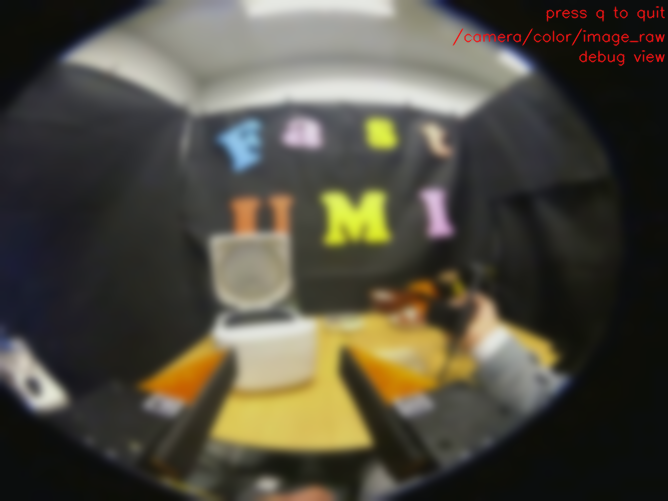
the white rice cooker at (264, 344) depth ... 34.3cm.
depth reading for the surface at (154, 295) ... 69.5cm.
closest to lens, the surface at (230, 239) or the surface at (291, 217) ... The surface at (230, 239).
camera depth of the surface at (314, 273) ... 103.4cm.
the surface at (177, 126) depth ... 79.8cm.
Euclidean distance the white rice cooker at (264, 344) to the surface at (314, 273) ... 69.4cm.
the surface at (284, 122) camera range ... 102.1cm.
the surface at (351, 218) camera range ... 104.9cm.
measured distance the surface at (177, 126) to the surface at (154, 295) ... 101.7cm.
